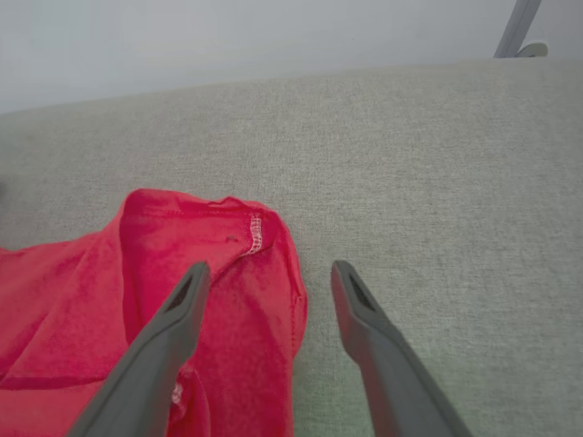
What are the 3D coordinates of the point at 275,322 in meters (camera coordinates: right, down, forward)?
(-0.008, 0.053, 0.153)

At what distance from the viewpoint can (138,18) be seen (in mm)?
396

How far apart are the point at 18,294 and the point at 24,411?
0.265ft

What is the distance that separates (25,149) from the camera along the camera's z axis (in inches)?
11.06

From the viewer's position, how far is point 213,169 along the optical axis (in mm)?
230

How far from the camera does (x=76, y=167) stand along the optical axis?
251 millimetres

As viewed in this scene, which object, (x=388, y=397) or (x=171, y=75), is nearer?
(x=388, y=397)

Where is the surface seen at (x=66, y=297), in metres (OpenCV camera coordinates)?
(-0.123, 0.044, 0.152)

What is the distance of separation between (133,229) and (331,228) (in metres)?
0.125

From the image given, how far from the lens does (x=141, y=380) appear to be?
0.061 m

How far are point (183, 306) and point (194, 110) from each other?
247mm

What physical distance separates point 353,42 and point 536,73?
0.245 m

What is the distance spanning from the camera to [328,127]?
0.249 metres

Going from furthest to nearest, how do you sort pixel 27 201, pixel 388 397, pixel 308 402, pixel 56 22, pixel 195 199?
pixel 56 22, pixel 27 201, pixel 195 199, pixel 308 402, pixel 388 397

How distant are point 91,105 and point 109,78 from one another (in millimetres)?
200

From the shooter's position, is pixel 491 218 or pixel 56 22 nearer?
pixel 491 218

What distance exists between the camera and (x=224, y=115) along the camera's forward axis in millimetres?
272

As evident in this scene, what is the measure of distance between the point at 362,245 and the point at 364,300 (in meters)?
0.097

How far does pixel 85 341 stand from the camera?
0.477ft

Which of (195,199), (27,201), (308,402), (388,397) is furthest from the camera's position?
(27,201)

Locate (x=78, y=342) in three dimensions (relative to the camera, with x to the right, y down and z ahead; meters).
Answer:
(-0.111, 0.065, 0.145)

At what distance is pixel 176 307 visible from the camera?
8.1 centimetres

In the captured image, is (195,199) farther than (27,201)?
No
